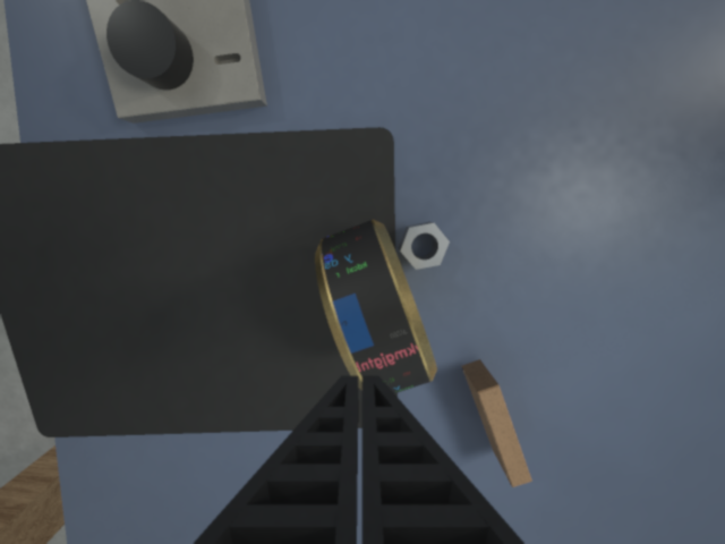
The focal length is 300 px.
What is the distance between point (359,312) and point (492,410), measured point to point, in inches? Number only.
5
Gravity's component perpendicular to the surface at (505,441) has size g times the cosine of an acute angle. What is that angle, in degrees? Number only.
0
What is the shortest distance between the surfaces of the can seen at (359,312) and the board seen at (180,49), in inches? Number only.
3
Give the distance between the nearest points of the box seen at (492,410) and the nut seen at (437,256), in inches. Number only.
3
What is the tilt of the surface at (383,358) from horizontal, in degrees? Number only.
8
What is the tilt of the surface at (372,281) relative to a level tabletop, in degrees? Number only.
33
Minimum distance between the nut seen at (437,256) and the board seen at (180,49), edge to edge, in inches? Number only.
4
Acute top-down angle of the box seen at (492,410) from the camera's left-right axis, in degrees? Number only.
68
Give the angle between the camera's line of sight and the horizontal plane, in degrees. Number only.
77
